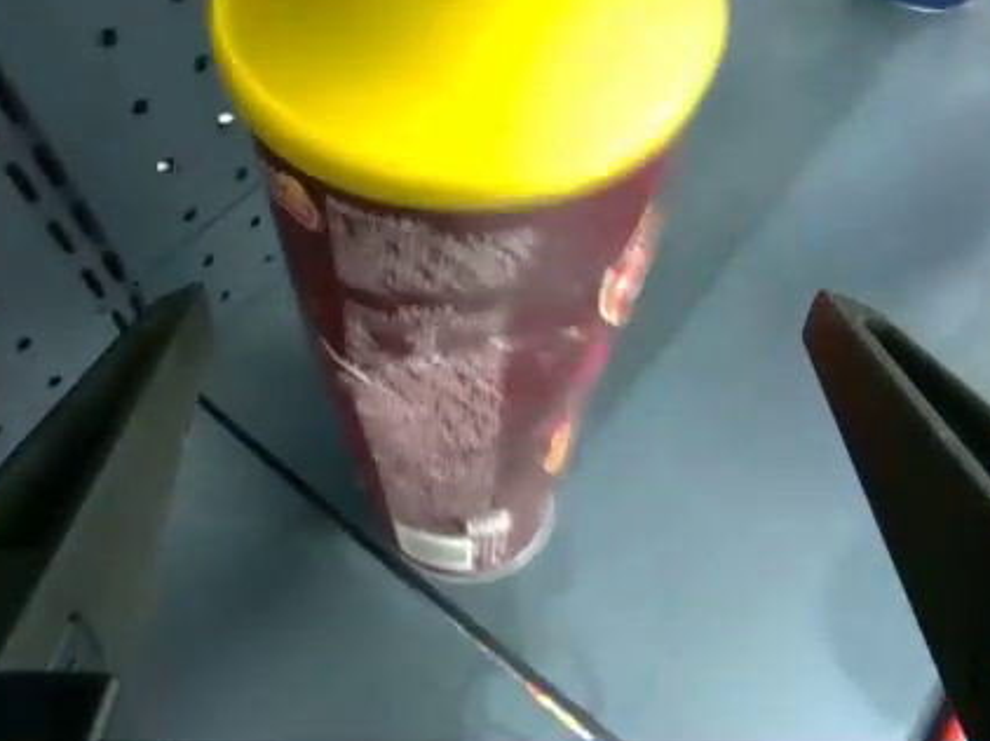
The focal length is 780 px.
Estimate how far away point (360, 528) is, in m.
0.280
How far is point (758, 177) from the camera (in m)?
0.373
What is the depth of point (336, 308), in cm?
13.7
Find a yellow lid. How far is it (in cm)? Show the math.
Position in the image: (470, 55)
Edge pixels: (219, 62), (716, 62)
Size in pixels = 716 − 219 = 497 px
Physical size ≈ 6.8 cm
Depth = focal length × physical size / size in pixels = 780 × 6.8 / 497 = 10.7 cm
